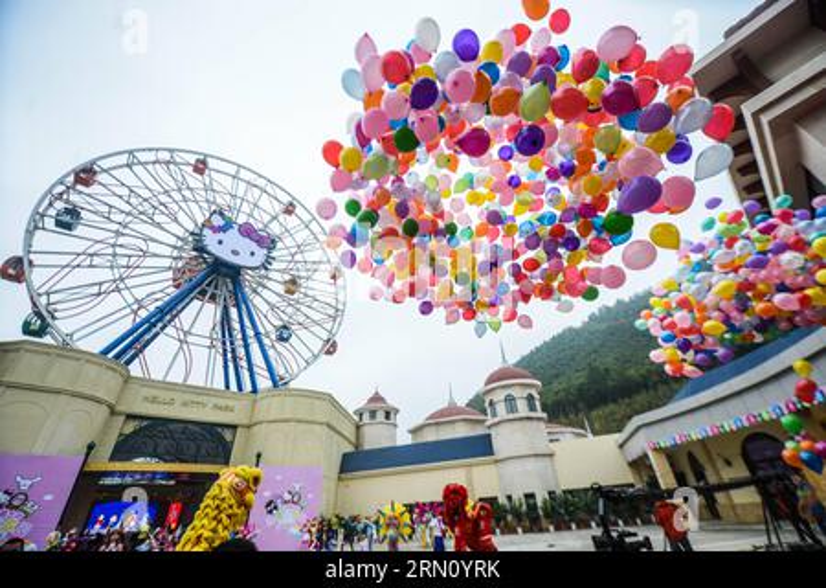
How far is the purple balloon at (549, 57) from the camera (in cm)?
401.6
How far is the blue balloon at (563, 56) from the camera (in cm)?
427.1
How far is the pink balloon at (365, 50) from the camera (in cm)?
401.6
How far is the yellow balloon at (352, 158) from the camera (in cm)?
430.9
